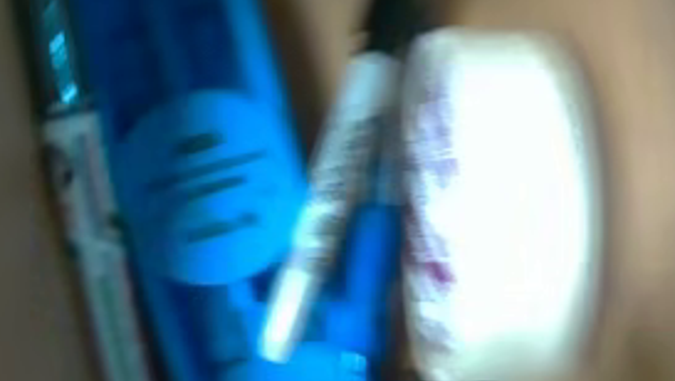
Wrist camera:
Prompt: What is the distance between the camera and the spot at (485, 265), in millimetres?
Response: That's 152 millimetres.

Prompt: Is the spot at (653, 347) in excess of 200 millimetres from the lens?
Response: no

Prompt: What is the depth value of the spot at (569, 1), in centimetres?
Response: Its depth is about 17.5 centimetres.

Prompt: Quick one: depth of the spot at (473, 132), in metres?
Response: Roughly 0.151 metres from the viewpoint.

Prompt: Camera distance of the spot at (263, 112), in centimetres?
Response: Somewhere near 22.3 centimetres.

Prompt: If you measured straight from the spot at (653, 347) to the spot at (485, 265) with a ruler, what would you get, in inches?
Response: Roughly 1.6 inches in a straight line.

